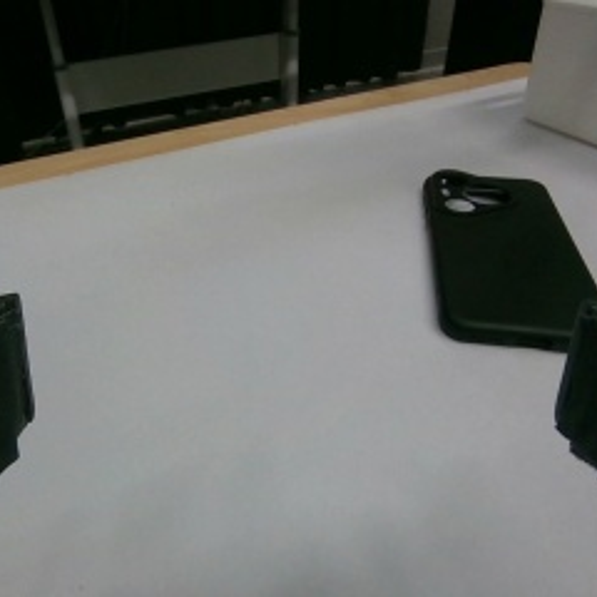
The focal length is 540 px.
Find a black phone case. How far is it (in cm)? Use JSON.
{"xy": [513, 279], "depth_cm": 26.9}
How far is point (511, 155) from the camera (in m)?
0.410
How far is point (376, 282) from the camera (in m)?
0.288
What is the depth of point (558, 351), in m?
0.241
